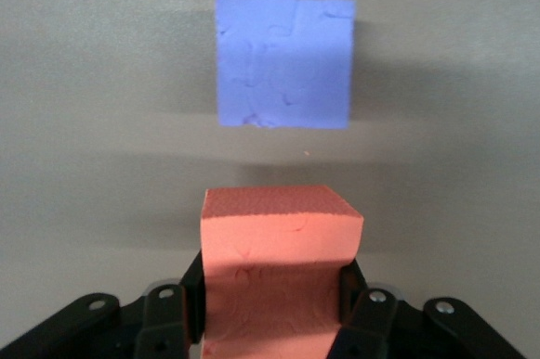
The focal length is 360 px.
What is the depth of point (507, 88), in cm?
23.2
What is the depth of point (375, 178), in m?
0.242
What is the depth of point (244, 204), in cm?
14.5
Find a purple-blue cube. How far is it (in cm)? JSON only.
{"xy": [283, 47], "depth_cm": 16.2}
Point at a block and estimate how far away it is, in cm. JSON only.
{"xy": [277, 243], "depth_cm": 13.0}
